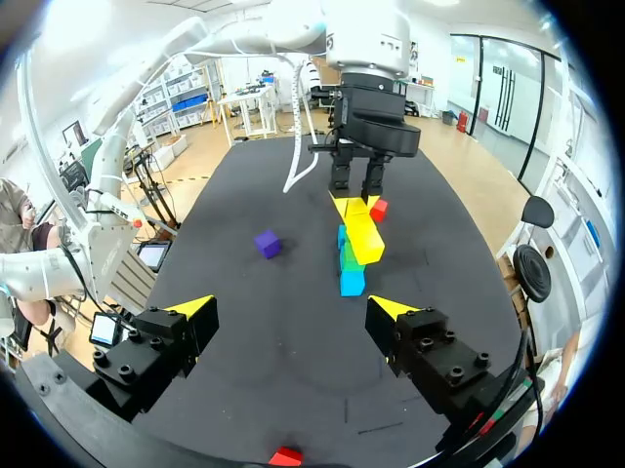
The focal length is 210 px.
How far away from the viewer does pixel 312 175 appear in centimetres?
51.1

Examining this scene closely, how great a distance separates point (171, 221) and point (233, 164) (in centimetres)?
123.7

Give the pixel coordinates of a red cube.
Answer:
(284, 456)

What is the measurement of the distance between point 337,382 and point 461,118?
4.789 meters

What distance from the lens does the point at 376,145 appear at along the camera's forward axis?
0.170 meters

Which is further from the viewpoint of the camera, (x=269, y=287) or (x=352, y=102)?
(x=269, y=287)

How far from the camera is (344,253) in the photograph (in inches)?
11.20

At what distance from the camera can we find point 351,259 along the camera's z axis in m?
0.261

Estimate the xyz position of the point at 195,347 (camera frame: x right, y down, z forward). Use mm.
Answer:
(-46, 54, 72)

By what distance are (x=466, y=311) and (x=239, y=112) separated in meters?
4.264

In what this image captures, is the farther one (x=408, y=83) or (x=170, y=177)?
(x=408, y=83)

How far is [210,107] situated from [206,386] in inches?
177.60

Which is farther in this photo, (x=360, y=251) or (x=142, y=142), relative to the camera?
(x=142, y=142)

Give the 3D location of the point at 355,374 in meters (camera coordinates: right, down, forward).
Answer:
(0.071, 0.186, 0.203)

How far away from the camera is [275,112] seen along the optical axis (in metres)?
3.580

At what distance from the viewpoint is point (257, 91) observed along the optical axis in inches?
76.74

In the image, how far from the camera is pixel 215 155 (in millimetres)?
2421

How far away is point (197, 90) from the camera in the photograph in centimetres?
324.0
